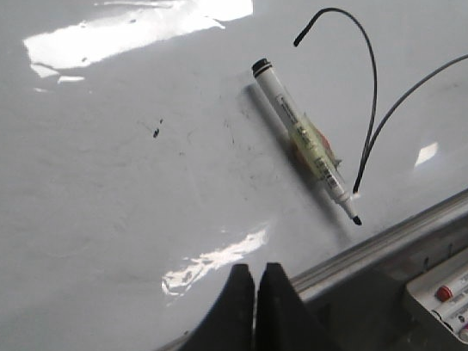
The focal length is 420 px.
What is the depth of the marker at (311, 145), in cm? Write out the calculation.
Actual span ≈ 14.1 cm
Endpoints: (260, 60), (359, 225)
Span in the image = sqrt((359 - 260)^2 + (225 - 60)^2) = 192 px
Depth = focal length * actual span / span in the image = 420 * 14.1 / 192 = 30.8 cm
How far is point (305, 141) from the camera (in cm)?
29.9
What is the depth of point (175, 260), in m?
0.269
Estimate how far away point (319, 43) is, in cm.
34.4
